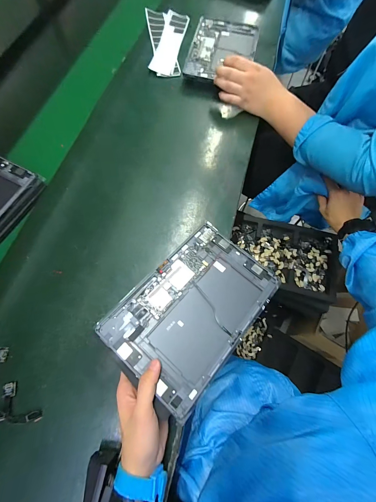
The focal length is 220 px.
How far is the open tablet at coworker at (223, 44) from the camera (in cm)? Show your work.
Endpoints: (189, 46), (254, 57)
True size ≈ 17.9 cm
Size in pixels = √((254 − 189)² + (57 − 46)²) = 66 px
Depth = focal length × true size ÷ size in pixels = 220 × 17.9 ÷ 66 = 59.7 cm
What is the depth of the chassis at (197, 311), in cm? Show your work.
Endpoints: (254, 259), (131, 382)
True size ≈ 27.4 cm
Size in pixels = √((254 − 131)² + (382 − 259)²) = 174 px
Depth = focal length × true size ÷ size in pixels = 220 × 27.4 ÷ 174 = 34.6 cm
